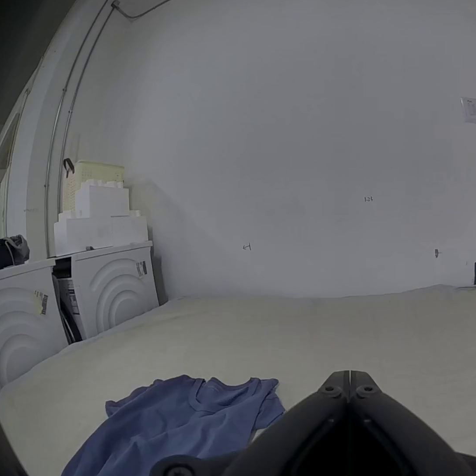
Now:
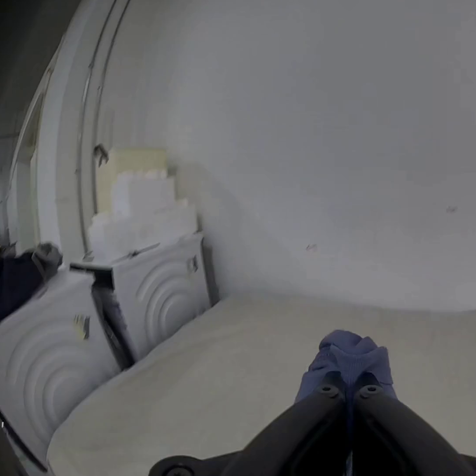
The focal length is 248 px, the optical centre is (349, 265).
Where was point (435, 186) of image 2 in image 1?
[353, 179]
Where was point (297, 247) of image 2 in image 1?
[235, 248]
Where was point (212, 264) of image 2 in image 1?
[161, 273]
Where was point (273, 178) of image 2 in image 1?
[214, 187]
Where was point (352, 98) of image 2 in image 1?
[279, 113]
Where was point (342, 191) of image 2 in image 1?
[271, 192]
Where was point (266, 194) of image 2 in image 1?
[207, 201]
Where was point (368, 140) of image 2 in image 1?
[292, 146]
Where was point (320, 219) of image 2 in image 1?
[254, 219]
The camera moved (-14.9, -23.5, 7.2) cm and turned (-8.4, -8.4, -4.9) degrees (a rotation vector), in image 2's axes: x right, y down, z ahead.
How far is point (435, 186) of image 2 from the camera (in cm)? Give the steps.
Match in image 1: (353, 179)
Lens distortion: too large to triangulate
Depth ≈ 101.1 cm
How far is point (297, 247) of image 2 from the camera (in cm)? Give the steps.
Match in image 1: (235, 248)
Lens distortion: too large to triangulate
Depth ≈ 121.7 cm
